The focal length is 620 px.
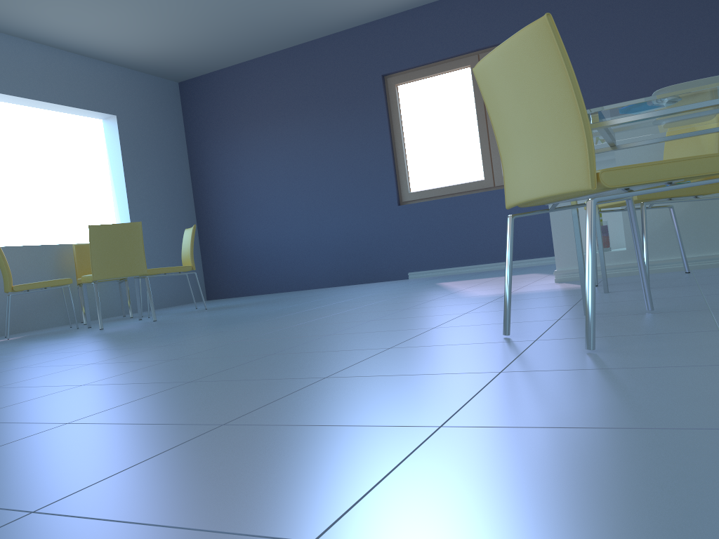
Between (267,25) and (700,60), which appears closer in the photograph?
(700,60)

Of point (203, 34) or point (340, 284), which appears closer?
point (203, 34)

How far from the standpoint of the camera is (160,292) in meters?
6.48

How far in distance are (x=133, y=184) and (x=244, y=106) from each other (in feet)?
4.71

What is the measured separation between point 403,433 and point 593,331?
587 mm

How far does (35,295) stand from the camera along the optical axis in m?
5.22

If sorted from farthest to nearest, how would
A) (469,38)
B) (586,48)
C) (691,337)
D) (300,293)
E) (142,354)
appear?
(300,293) > (469,38) > (586,48) > (142,354) > (691,337)

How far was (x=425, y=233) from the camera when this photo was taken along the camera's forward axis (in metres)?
5.88

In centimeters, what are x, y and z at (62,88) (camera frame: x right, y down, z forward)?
(-271, -166, 568)

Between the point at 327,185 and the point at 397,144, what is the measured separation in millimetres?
839

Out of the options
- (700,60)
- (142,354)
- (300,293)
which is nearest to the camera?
(142,354)

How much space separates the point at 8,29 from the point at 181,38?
142 centimetres

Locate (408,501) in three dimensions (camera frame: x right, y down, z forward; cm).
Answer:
(5, 23, 63)

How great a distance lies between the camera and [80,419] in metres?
1.25

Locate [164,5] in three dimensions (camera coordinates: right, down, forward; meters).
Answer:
(-1.59, -2.15, 5.08)

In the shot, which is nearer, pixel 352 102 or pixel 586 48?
pixel 586 48

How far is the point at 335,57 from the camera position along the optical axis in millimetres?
6173

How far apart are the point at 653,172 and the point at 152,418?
113cm

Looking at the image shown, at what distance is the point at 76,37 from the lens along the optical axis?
18.0 feet

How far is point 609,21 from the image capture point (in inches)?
199

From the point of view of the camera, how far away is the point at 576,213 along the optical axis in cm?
183

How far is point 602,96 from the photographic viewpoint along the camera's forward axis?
511 centimetres

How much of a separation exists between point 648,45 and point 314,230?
135 inches
